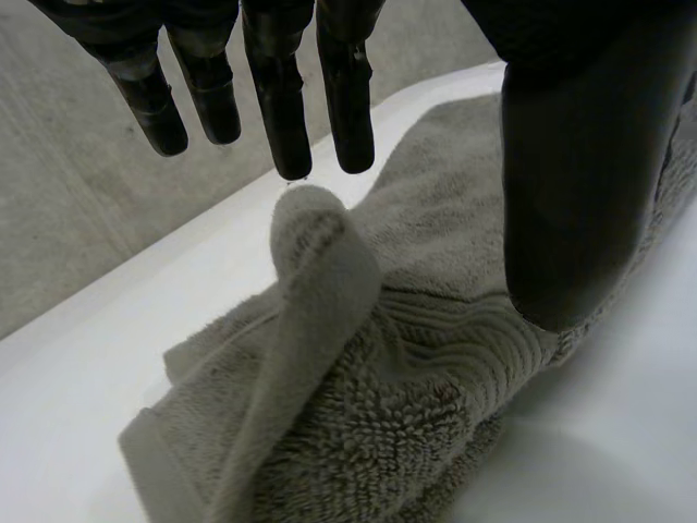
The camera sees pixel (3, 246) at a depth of 20.8 inches.
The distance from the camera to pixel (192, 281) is 16.1 inches.
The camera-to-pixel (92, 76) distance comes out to 22.3 inches.
